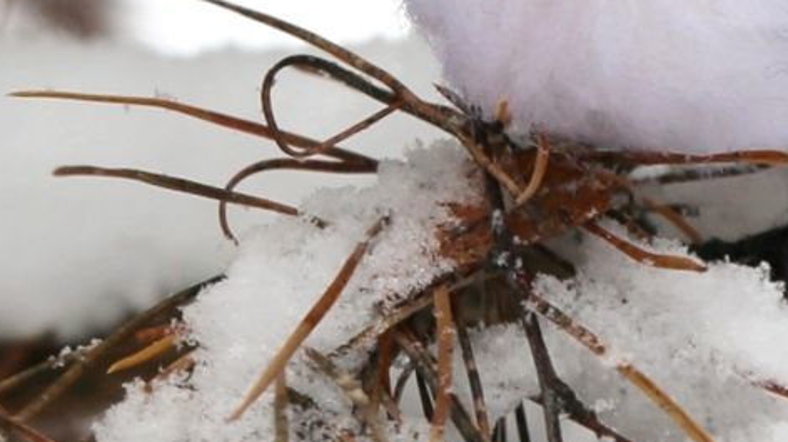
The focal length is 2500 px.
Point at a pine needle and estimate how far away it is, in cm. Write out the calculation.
Position in the image: (308, 322)
Opposite edges: (234, 421), (384, 221)
Span in the image = √((384 − 234)² + (421 − 221)²) = 250 px
True span ≈ 2.5 cm
Depth = focal length × true span ÷ span in the image = 2500 × 2.5 ÷ 250 = 25.0 cm
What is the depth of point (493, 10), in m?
0.28
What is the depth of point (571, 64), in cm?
27.3
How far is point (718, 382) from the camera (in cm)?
26.5
